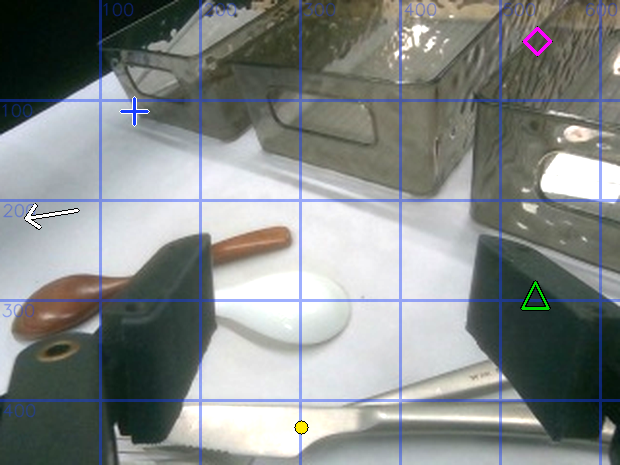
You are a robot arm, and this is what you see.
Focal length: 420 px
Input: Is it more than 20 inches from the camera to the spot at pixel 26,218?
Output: no
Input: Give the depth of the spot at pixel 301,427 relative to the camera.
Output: around 6.6 inches
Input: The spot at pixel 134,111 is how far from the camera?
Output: around 17.6 inches
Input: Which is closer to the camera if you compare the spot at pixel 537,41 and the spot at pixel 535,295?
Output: the spot at pixel 535,295
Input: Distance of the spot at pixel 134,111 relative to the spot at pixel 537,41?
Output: around 15.1 inches
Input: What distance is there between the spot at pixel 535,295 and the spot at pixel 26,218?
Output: around 15.4 inches
